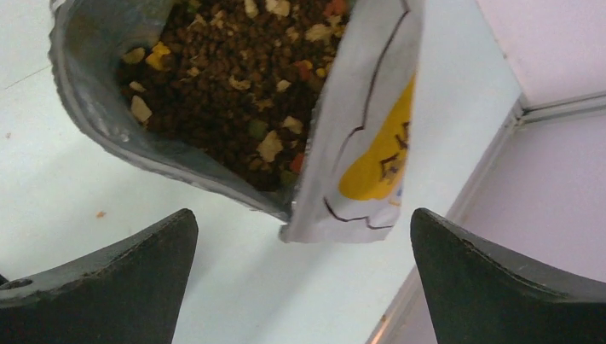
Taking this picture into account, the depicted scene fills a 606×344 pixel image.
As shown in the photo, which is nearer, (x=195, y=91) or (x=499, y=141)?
(x=195, y=91)

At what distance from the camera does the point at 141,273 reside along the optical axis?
0.331 ft

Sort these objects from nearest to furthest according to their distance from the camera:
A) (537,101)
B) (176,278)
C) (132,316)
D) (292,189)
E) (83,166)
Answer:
(132,316) < (176,278) < (292,189) < (83,166) < (537,101)

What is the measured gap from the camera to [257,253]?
37.5 cm

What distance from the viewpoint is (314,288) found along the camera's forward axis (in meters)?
0.41

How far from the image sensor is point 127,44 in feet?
0.62

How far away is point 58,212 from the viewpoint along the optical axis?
0.29 metres

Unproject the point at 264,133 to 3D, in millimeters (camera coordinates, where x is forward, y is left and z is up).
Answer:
(229, 24, 24)

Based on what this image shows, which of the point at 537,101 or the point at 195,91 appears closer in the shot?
the point at 195,91

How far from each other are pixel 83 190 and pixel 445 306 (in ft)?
0.96

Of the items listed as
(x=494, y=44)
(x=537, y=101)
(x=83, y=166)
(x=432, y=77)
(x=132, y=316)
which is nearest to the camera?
(x=132, y=316)

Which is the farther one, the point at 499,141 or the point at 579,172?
the point at 499,141

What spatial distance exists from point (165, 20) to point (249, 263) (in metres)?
0.25

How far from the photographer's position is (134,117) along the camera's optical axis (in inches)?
7.46

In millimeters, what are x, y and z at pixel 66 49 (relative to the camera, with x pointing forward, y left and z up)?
(138, 90, 47)

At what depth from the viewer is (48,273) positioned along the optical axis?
8.6cm

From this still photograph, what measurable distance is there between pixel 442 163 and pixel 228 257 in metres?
0.34

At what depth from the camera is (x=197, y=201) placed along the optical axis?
346 mm

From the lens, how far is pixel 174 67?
20.8 cm

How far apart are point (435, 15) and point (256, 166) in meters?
0.46

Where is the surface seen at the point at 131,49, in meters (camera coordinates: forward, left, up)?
(0.193, 0.091, 0.065)

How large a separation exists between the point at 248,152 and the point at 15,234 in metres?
0.20

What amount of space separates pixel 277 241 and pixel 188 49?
0.23 meters
